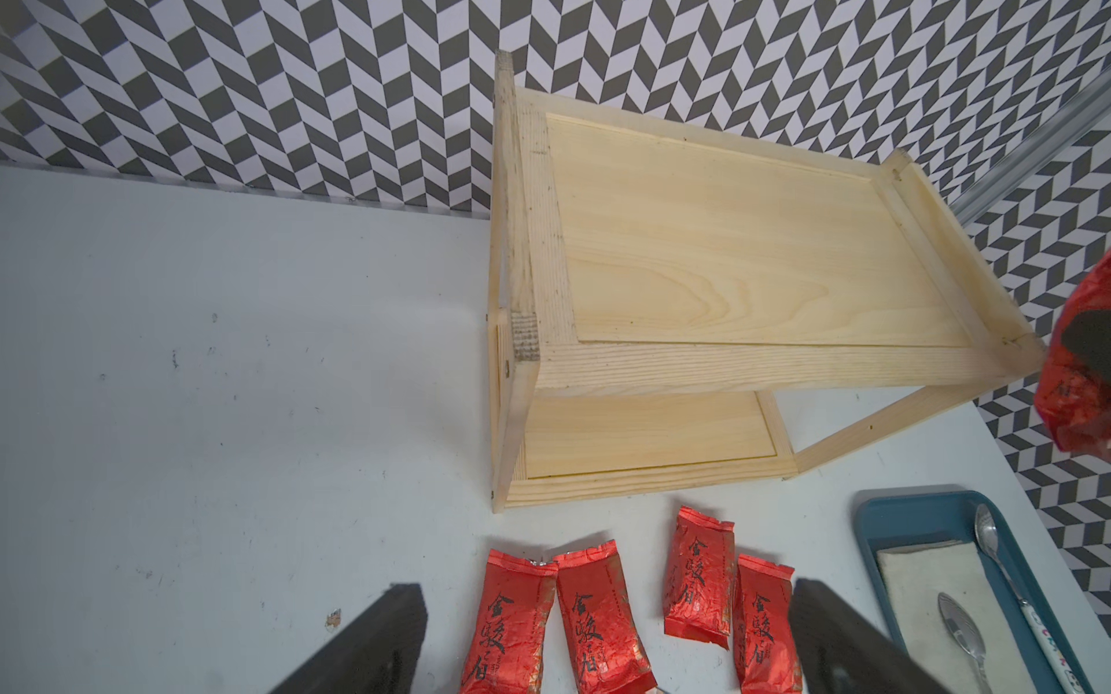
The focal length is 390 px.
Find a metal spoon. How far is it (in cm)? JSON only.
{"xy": [958, 623], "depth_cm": 37.7}
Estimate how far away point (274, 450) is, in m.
0.305
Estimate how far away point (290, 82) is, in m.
0.350
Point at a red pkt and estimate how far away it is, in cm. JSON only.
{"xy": [611, 666], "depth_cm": 28.0}
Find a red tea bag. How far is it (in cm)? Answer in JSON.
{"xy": [700, 565], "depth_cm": 32.7}
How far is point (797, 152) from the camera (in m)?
0.286
